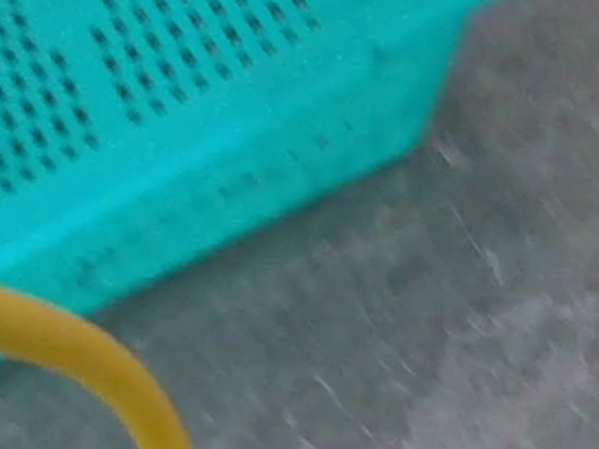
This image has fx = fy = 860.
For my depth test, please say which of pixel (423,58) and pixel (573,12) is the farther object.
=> pixel (573,12)
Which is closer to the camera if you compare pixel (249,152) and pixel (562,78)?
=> pixel (249,152)
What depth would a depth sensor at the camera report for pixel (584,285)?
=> 25.6 cm
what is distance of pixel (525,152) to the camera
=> 28.0 cm
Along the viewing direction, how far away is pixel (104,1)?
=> 34.8 cm
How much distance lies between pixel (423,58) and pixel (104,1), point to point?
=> 16.9 cm
